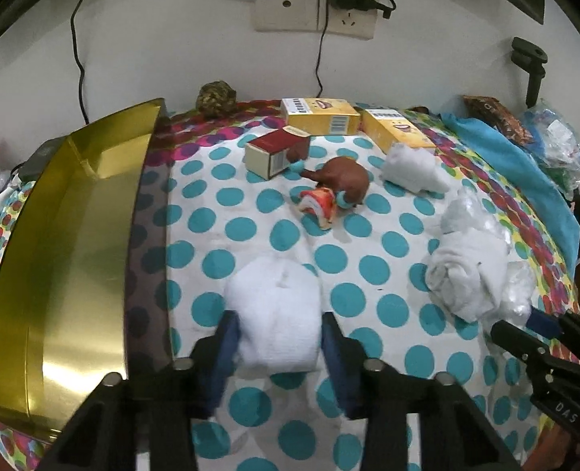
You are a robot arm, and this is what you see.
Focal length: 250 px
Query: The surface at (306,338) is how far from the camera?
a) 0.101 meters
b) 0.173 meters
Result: a
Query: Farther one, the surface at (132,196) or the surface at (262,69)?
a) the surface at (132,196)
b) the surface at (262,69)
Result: b
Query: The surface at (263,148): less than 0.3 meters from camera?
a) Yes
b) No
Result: a
